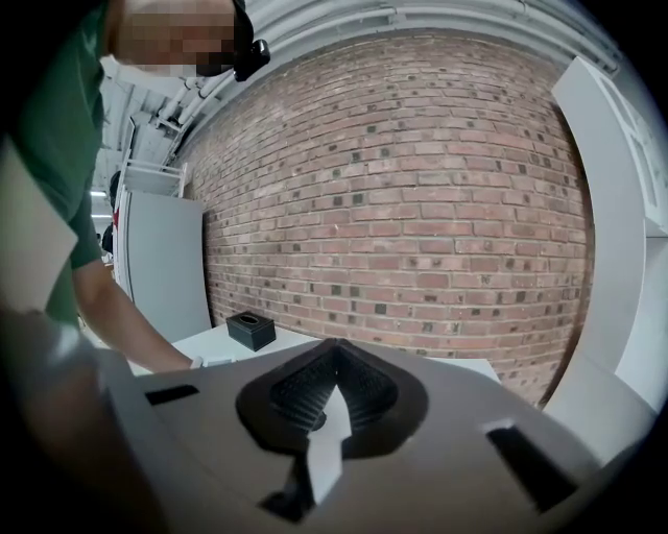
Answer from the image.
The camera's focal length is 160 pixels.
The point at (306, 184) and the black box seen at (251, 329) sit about 0.642 m from each other.
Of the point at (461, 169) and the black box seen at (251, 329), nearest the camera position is the point at (461, 169).
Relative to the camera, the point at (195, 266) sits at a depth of 0.887 m.
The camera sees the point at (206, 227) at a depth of 1.002 m.
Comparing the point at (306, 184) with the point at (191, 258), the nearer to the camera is the point at (306, 184).
